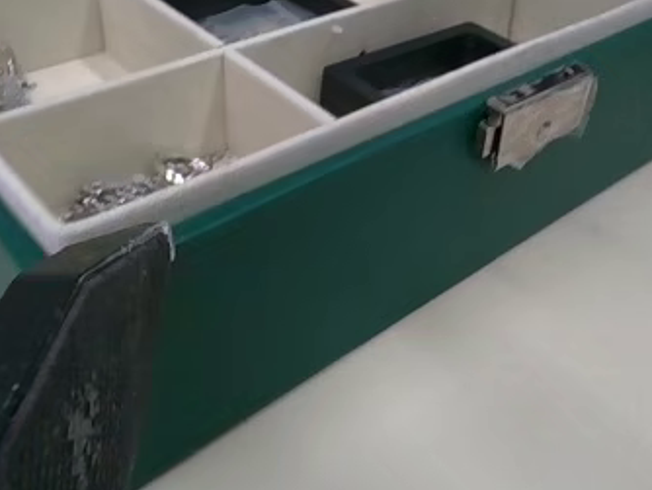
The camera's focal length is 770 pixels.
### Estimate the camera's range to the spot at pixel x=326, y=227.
15.0 centimetres.

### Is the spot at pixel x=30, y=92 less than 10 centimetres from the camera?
No.

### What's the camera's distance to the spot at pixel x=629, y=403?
17.8 centimetres.

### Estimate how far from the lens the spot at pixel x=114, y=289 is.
8.2 centimetres.

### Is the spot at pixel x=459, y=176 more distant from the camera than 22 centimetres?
No.

